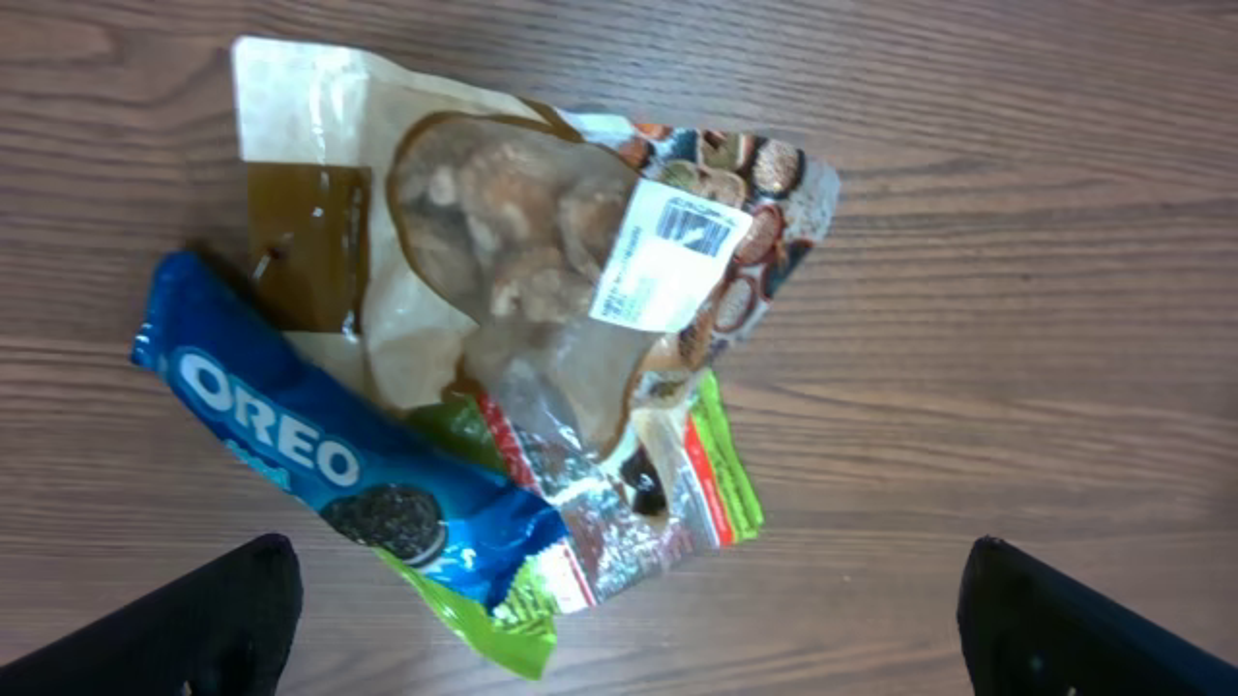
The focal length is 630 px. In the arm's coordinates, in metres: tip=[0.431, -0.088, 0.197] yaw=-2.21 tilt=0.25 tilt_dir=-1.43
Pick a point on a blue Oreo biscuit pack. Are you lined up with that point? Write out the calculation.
Blue Oreo biscuit pack: at (401, 495)
Going straight down, the gripper lands at: (556, 350)
Offset right in the picture: about -0.057 m
Offset up in the picture: about -0.056 m
Picture right, in the arm's axes = (cos(yaw), sin(yaw)) = (cos(-2.21), sin(-2.21)) = (-0.597, -0.803)
Picture up, in the arm's axes = (-sin(yaw), cos(yaw)) = (0.803, -0.597)
Move = offset right * picture right + offset up * picture up = -0.057 * (-0.597, -0.803) + (-0.056) * (0.803, -0.597) = (-0.011, 0.079) m
Goal = tip + move = (0.431, -0.088) + (-0.011, 0.079) = (0.420, -0.009) m
Length of the move = sqrt((-0.011)^2 + 0.079^2) = 0.080 m
Lined up (within 0.02 m)? 0.080 >= 0.02, so no
